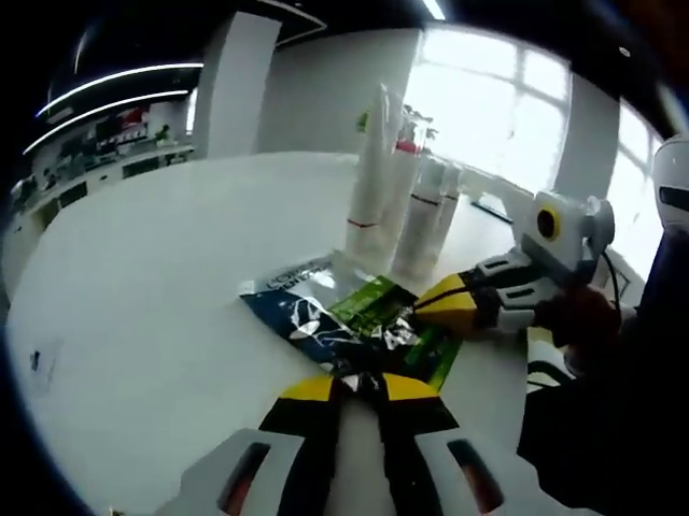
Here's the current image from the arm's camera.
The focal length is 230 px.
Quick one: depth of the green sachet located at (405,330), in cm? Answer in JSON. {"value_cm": 15.6}
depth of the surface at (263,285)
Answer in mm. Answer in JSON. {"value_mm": 176}
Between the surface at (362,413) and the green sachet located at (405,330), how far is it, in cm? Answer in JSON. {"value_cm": 6.9}
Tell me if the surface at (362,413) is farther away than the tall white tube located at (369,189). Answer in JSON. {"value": false}
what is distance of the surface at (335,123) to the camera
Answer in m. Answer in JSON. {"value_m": 2.437}
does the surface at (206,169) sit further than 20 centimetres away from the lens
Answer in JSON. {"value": true}
